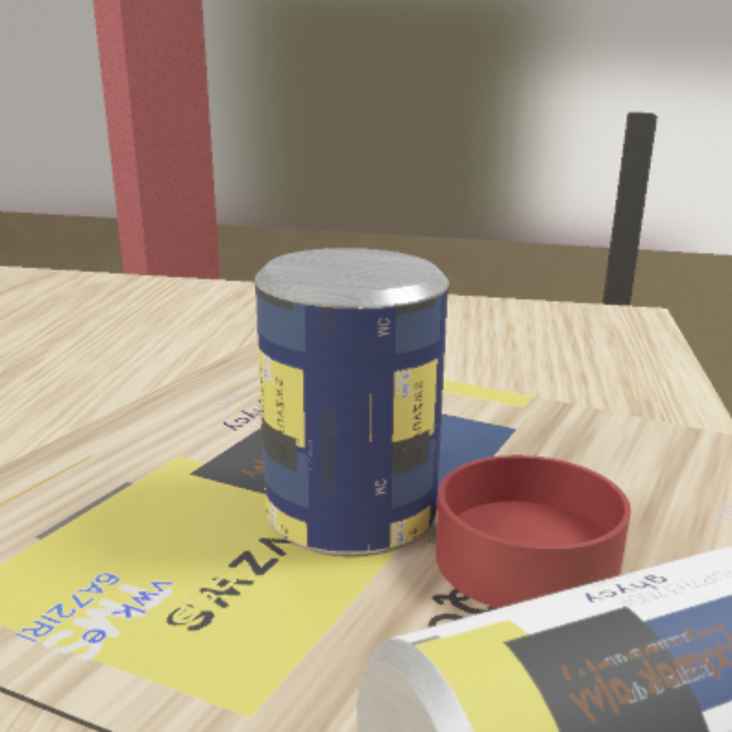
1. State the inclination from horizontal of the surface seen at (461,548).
about 90°
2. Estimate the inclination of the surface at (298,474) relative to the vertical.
about 0°
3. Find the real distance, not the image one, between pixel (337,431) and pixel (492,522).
about 84 mm
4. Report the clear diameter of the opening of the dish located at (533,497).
about 71 mm
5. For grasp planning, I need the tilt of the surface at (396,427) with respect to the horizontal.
about 90°
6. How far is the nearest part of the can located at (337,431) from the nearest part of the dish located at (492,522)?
about 5 mm
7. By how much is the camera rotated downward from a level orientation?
about 20°
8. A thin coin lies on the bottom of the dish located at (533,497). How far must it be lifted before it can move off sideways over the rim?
about 22 mm
